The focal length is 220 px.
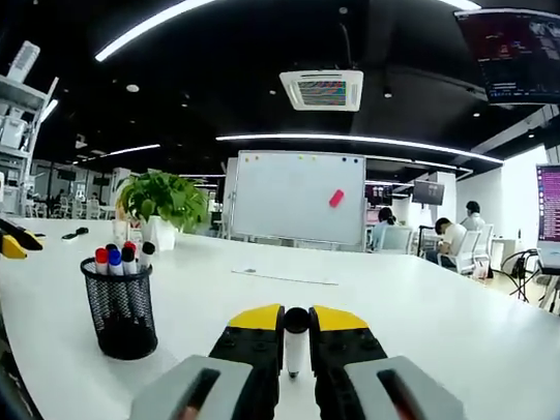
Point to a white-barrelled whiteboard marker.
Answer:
[296,343]

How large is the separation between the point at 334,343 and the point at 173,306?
1.092 ft

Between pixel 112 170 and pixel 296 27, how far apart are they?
5.904 meters

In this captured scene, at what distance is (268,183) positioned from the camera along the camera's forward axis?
1493 millimetres

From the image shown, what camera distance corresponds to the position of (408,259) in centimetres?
87.4

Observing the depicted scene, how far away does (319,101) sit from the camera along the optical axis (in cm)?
266.7

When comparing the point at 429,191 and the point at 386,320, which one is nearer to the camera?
the point at 386,320

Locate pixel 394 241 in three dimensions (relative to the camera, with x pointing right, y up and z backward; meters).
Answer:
(1.412, -0.394, -2.409)

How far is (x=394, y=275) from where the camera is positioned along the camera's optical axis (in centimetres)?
60.3

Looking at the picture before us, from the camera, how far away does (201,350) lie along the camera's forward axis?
20.7cm

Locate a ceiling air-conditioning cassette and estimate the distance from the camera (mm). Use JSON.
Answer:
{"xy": [323, 88], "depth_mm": 2330}

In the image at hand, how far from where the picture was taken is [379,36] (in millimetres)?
1558

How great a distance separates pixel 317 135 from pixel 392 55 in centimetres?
234.2

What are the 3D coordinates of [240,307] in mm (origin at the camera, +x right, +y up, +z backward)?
(-70, -171, -351)

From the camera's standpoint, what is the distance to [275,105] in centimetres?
323.4

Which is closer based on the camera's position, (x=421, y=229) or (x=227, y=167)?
(x=421, y=229)

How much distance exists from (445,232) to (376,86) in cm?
220.7

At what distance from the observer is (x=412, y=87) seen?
2242mm

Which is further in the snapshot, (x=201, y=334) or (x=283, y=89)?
(x=283, y=89)
